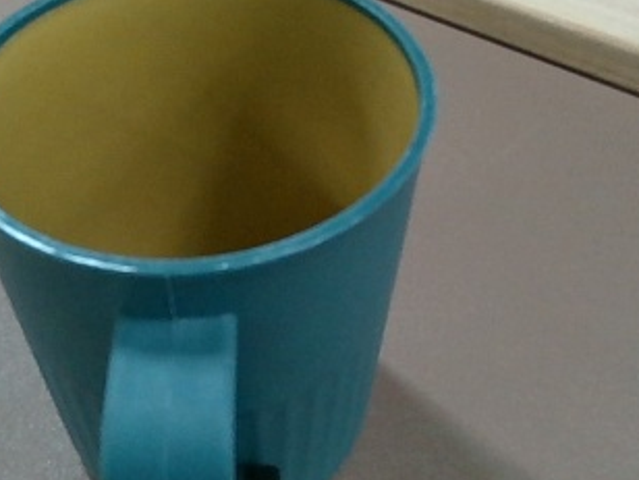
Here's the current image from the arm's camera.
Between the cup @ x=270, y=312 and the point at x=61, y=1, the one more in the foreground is the cup @ x=270, y=312.
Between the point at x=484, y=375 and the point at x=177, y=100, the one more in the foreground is the point at x=177, y=100.
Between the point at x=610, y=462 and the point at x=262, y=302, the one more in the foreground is the point at x=262, y=302.
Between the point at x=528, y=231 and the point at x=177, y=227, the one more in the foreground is the point at x=177, y=227.
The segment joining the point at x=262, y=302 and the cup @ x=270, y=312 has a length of 3 mm.
